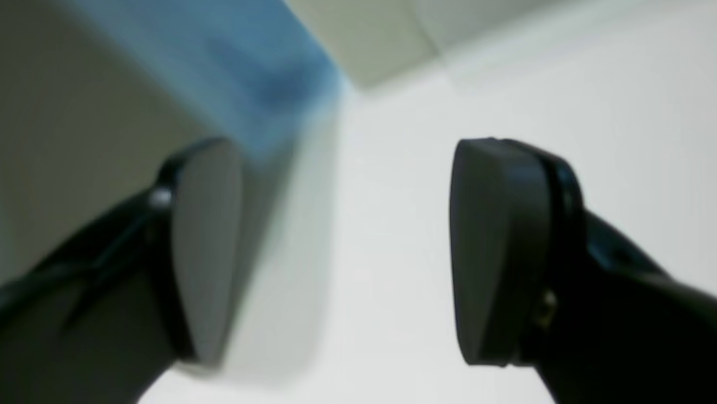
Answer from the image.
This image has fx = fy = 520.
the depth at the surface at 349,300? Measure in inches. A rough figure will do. 18
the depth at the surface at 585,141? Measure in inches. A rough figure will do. 16
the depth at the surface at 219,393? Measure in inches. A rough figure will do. 19
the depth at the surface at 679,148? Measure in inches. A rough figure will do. 14
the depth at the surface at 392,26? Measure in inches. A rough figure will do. 21
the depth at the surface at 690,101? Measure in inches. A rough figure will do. 14
